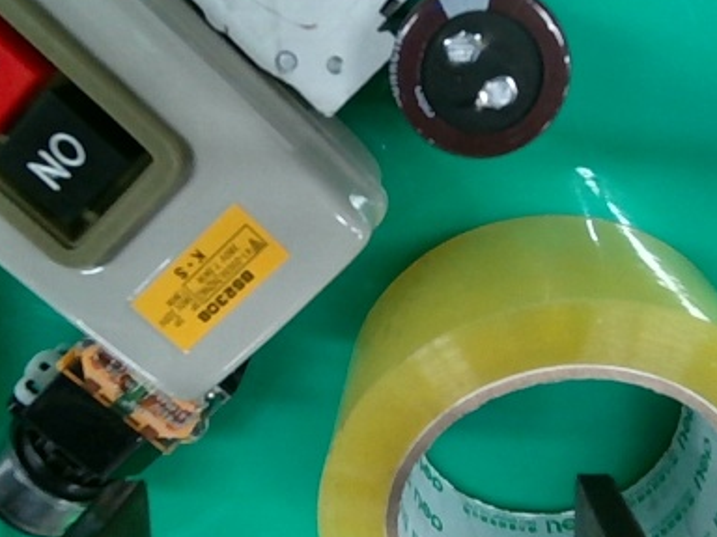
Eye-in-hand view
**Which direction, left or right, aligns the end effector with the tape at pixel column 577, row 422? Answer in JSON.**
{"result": "right"}

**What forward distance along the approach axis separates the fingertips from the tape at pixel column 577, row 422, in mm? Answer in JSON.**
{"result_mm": 38}

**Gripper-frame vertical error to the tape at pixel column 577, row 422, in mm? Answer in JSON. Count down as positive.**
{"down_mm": -2}

